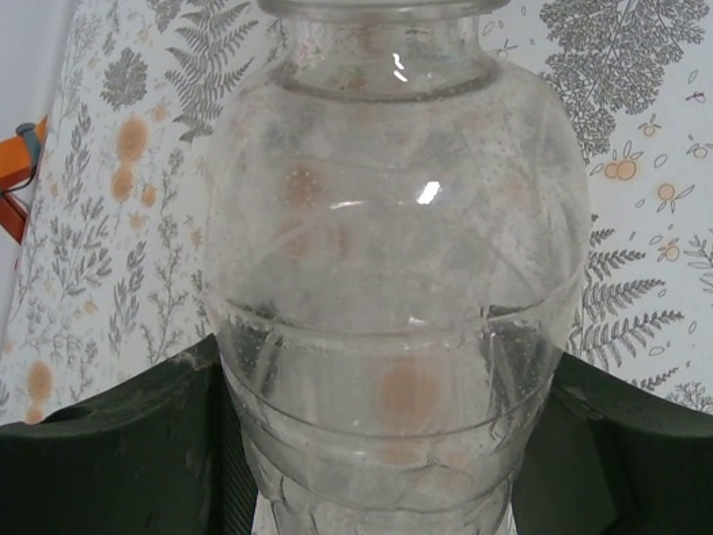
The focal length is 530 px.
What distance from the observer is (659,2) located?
28.6cm

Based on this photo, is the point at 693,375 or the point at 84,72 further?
the point at 84,72

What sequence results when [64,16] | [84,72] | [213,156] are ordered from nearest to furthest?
[213,156] → [84,72] → [64,16]

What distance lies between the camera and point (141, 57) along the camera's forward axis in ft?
1.597

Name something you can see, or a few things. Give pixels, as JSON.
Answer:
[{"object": "colourless clear plastic bottle", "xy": [395, 274]}]

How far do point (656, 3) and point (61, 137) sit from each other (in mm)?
532

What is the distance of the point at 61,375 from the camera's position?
534 mm

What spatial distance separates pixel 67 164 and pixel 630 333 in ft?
1.720

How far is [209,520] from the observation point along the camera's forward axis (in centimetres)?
9.3

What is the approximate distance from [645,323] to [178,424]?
280 mm

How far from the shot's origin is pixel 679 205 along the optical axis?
281mm

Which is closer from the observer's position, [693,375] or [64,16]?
[693,375]

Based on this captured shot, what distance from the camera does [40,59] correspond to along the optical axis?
1.863 feet

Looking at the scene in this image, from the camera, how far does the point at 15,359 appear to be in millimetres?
571

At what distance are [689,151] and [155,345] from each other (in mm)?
426

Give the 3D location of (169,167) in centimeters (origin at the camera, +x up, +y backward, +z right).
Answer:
(8.8, -46.8, -16.3)

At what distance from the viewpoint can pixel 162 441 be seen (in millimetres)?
76

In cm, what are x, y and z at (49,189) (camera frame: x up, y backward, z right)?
(8.0, -54.9, -31.3)
